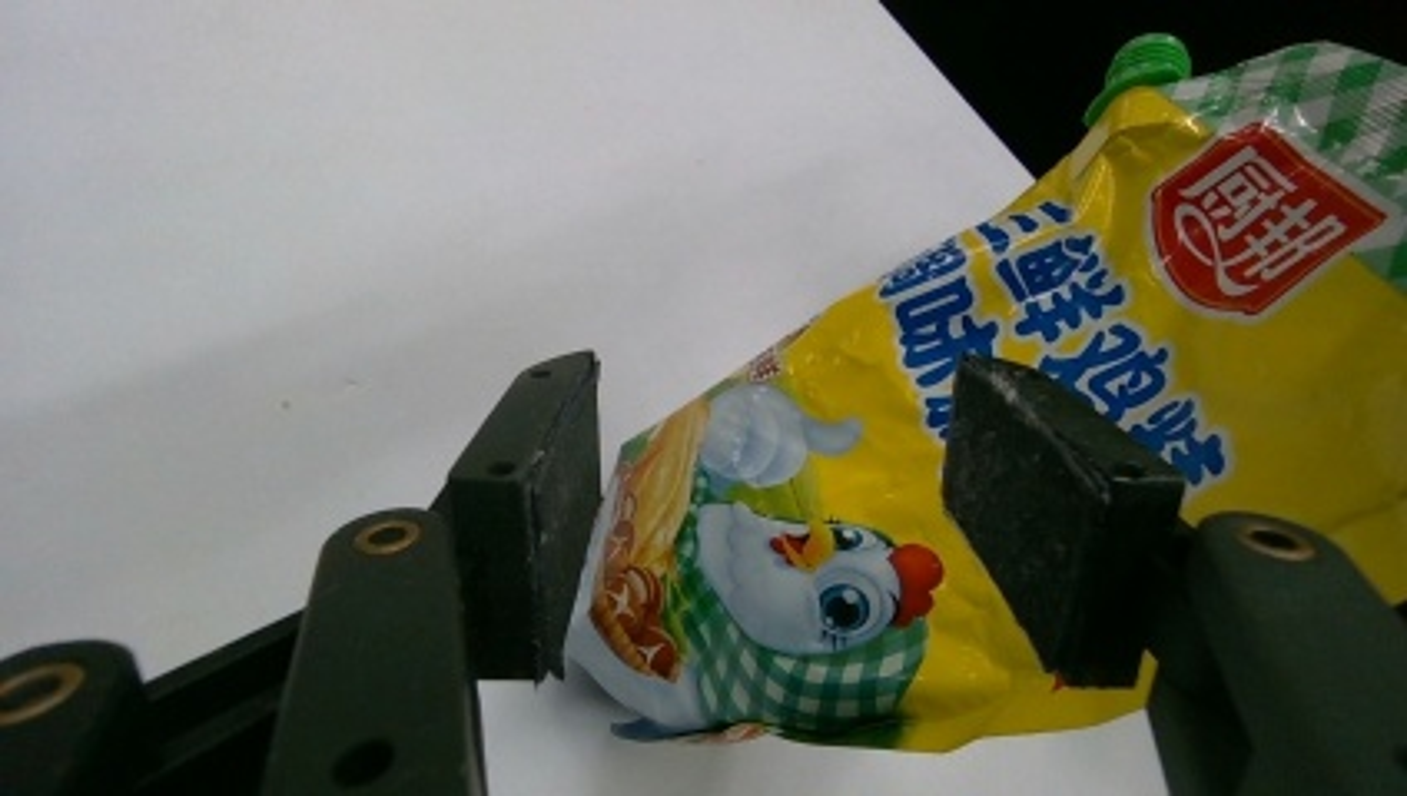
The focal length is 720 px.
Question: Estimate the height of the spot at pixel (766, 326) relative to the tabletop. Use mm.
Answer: Approximately 0 millimeters

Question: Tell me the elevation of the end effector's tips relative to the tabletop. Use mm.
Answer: Approximately 124 millimeters

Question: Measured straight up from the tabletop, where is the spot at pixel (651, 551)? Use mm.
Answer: Approximately 54 millimeters

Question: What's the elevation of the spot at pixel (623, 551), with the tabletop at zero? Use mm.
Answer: Approximately 46 millimeters

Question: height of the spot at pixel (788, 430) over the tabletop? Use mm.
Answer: Approximately 87 millimeters

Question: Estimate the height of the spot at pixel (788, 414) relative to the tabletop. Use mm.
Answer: Approximately 88 millimeters

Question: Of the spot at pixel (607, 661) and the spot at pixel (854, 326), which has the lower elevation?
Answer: The spot at pixel (607, 661)

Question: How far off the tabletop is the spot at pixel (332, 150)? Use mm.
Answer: Approximately 0 millimeters

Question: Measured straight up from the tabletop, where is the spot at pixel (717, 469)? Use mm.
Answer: Approximately 72 millimeters

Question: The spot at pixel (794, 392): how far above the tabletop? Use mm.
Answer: Approximately 90 millimeters

